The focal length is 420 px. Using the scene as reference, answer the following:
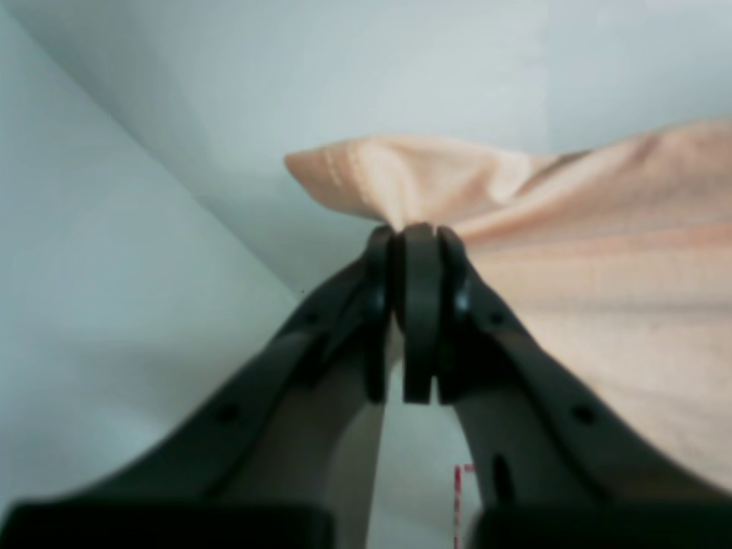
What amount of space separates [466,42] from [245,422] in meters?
0.495

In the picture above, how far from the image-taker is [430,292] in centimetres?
9.3

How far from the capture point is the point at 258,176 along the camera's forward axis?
0.652 meters

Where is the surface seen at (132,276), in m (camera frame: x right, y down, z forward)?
(-0.317, 0.003, 0.602)

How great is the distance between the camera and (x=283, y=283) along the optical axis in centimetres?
82.4

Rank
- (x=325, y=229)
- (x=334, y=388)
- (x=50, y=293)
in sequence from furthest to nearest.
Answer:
(x=325, y=229) > (x=50, y=293) > (x=334, y=388)

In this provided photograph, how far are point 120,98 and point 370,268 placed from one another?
25.86 inches

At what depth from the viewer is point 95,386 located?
1.765 feet

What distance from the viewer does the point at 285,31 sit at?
1.630ft

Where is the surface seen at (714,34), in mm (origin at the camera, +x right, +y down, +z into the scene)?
(352, -244, 381)

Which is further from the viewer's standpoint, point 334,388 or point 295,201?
point 295,201

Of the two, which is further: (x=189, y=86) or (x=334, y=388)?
(x=189, y=86)

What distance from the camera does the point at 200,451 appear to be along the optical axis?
2.29 inches

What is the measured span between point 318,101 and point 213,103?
5.81 inches

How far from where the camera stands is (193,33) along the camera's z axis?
20.71 inches

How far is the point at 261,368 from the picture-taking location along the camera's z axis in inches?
2.87

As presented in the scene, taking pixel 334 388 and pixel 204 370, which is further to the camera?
pixel 204 370

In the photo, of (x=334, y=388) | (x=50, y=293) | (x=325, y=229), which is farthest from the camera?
(x=325, y=229)

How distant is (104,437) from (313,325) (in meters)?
0.571

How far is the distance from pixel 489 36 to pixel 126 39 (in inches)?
17.55

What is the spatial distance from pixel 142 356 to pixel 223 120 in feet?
1.112

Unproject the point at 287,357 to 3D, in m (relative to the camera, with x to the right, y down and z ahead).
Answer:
(-0.014, 0.015, 0.075)

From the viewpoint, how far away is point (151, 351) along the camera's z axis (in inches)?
23.57
